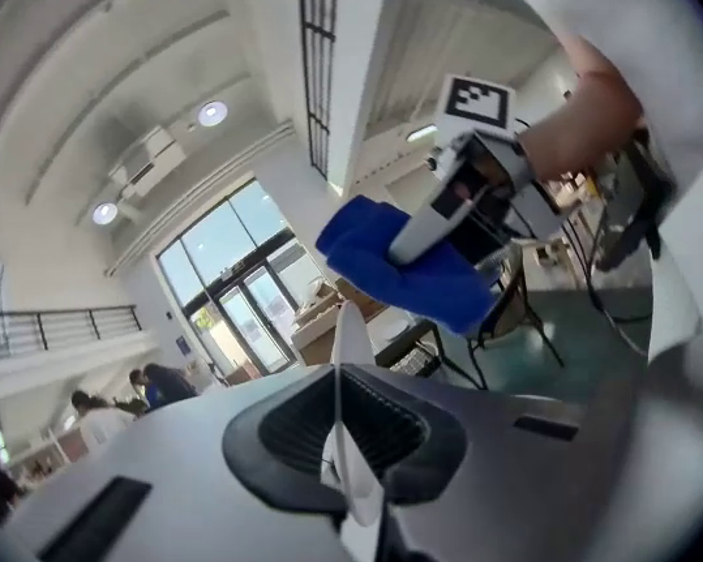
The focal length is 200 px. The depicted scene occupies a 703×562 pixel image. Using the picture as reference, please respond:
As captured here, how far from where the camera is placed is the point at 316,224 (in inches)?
163.04

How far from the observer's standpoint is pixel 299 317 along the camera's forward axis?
10.093 feet

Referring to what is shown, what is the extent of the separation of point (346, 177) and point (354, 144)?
78.6 cm

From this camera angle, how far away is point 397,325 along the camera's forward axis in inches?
41.18

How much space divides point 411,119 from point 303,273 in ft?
11.69

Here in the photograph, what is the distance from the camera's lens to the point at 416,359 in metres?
1.26

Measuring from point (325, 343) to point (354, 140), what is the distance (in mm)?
2605

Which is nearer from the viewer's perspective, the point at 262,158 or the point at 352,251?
the point at 352,251

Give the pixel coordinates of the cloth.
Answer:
(410, 267)

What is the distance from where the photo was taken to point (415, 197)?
4499 mm

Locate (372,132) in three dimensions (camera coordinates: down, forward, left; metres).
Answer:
(-2.072, 2.343, -0.323)

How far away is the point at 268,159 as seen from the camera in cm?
402.7

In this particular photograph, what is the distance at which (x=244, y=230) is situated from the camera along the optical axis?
4.17 meters

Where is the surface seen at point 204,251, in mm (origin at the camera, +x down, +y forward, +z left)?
(-714, 4047, 3597)

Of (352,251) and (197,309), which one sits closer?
(352,251)

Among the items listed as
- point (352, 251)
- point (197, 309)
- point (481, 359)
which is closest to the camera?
point (352, 251)

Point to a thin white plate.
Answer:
(342, 333)

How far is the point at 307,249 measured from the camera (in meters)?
4.12

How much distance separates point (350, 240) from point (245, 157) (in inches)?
203.19
